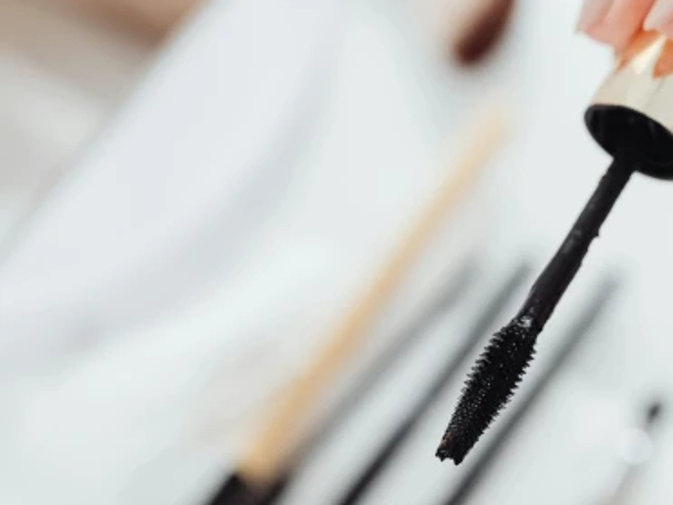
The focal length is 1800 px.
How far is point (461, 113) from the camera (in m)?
0.497
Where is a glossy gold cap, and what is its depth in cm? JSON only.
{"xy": [670, 97], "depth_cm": 30.7}
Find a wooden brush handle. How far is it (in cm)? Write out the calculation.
Location: (372, 300)
Endpoints: (249, 478), (503, 111)
Apparent size = √((503 − 249)² + (478 − 111)²) = 446 px
True size ≈ 11.3 cm
Depth = focal length × true size / apparent size = 1800 × 11.3 / 446 = 45.6 cm
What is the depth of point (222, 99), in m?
0.502
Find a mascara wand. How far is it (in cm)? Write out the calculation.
Location: (528, 322)
Endpoints: (445, 460), (630, 155)
Apparent size = √((630 − 445)² + (460 − 155)²) = 357 px
True size ≈ 5.8 cm
Depth = focal length × true size / apparent size = 1800 × 5.8 / 357 = 29.2 cm
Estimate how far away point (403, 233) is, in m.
0.473
